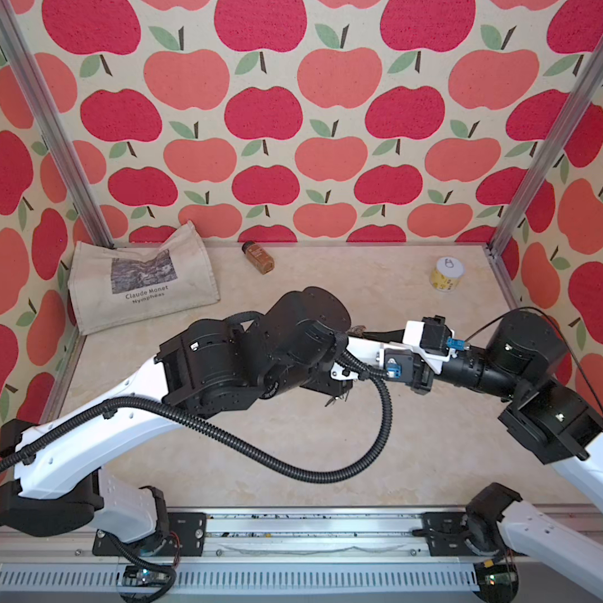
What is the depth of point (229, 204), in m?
1.178
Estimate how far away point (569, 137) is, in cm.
96.7
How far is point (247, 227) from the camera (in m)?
1.236
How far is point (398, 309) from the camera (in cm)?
108.4
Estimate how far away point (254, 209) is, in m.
1.192
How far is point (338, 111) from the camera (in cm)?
97.9
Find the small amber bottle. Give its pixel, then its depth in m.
(257, 255), 1.160 m
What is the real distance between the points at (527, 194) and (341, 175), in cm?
50.5
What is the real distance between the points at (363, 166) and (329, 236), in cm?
25.7
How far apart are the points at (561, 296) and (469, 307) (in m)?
0.203
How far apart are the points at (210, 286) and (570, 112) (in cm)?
95.2
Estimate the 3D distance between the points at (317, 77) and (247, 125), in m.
0.201
